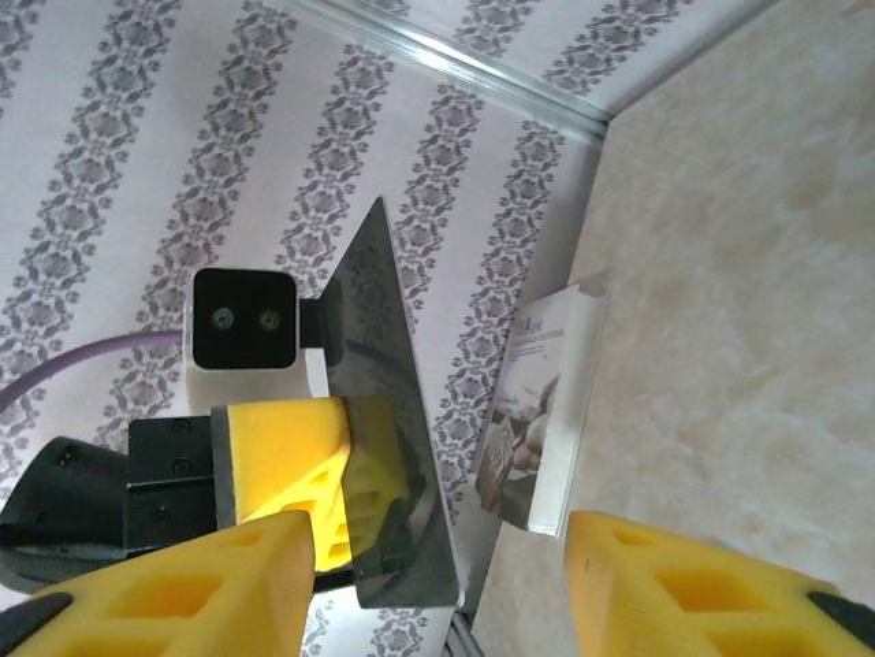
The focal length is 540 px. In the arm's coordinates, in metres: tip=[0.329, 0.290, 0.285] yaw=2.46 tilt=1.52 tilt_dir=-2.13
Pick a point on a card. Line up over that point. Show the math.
Card: pixel (391, 453)
Going straight down, the gripper lands at: (450, 539)
Offset right in the image ~ -0.010 m
Offset up in the image ~ 0.027 m
Image right, in the arm's axes = (cos(yaw), sin(yaw)) = (cos(2.46), sin(2.46)) = (-0.777, 0.630)
Image up, in the arm's axes = (-sin(yaw), cos(yaw)) = (-0.630, -0.777)
Move = offset right * image right + offset up * image up = -0.010 * (-0.777, 0.630) + 0.027 * (-0.630, -0.777) = (-0.009, -0.027) m
Target = tip + move = (0.329, 0.290) + (-0.009, -0.027) = (0.320, 0.263) m
Distance to move = sqrt((-0.009)**2 + (-0.027)**2) = 0.028 m
Lined up before the move (within 0.02 m)? 0.028 >= 0.02, so no
